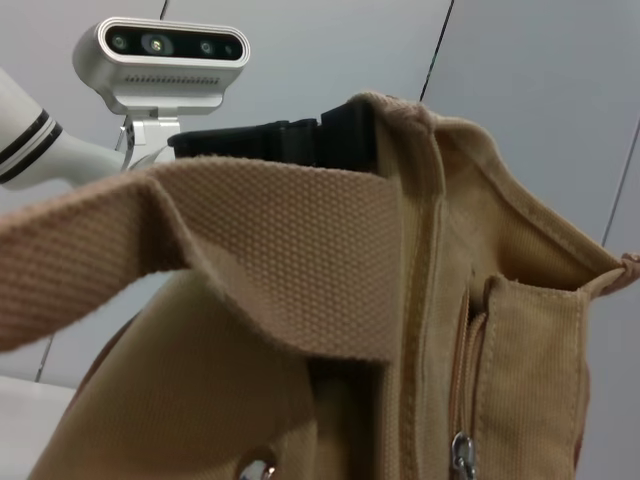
The picture puts the point at (x=608, y=387) at a depth of 22.7 inches.
Relative to the point at (x=35, y=37), the point at (x=480, y=76) is further back by 6.1 inches.
In camera coordinates, the point at (x=452, y=74) has a depth of 35.9 inches.
The real-world distance between the point at (x=608, y=387) and the point at (x=35, y=37) is approximately 28.3 inches.
Between the point at (x=445, y=98) and the point at (x=119, y=57), the one more in the foreground is the point at (x=119, y=57).
